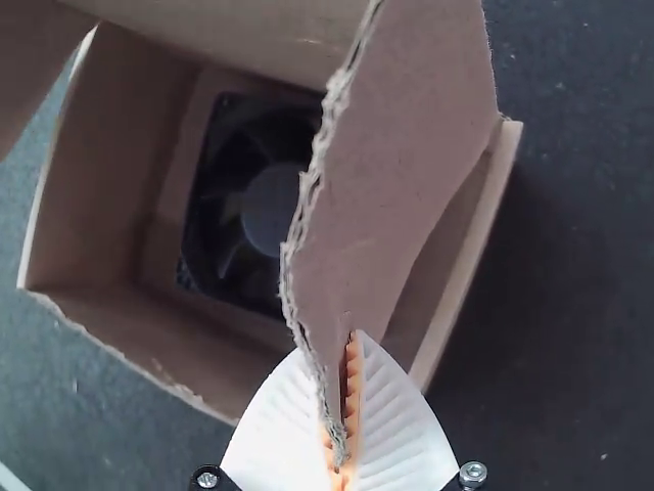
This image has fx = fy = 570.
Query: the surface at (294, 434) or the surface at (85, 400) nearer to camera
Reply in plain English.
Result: Depth-wise, of the surface at (294, 434) and the surface at (85, 400), the nearer is the surface at (294, 434).
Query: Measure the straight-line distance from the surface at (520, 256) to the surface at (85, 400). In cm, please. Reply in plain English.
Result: The vector from the surface at (520, 256) to the surface at (85, 400) has a length of 27.0 centimeters.
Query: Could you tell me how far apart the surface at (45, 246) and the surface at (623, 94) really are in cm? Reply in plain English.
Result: The distance from the surface at (45, 246) to the surface at (623, 94) is 27.6 centimeters.
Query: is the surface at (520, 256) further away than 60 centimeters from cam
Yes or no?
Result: no
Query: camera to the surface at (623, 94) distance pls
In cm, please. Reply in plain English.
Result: From the viewpoint of this photo, the surface at (623, 94) is 22.2 centimeters away.
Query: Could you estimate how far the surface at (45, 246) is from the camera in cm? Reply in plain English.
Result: The distance from the camera to the surface at (45, 246) is 22.1 centimeters.
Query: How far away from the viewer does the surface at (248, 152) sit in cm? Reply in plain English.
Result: The surface at (248, 152) appears at a camera distance of 24.5 centimeters.
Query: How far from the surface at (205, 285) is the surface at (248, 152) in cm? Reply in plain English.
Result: The straight-line distance between the surface at (248, 152) and the surface at (205, 285) is 6.2 centimeters.
